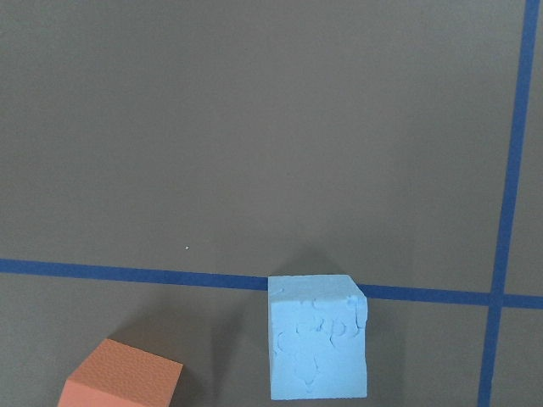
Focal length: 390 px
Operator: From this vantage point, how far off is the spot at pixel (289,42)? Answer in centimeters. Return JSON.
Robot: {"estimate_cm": 27.5}
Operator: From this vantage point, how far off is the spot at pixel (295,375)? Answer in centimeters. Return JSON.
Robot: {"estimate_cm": 22.6}
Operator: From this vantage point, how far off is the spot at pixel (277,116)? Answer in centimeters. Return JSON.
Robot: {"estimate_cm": 27.8}
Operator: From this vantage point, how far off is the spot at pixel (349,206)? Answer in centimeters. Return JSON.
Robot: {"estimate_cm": 28.5}
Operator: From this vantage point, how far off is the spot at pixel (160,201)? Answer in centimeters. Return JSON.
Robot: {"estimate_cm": 28.1}
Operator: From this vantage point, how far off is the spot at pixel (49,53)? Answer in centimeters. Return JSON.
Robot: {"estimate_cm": 27.1}
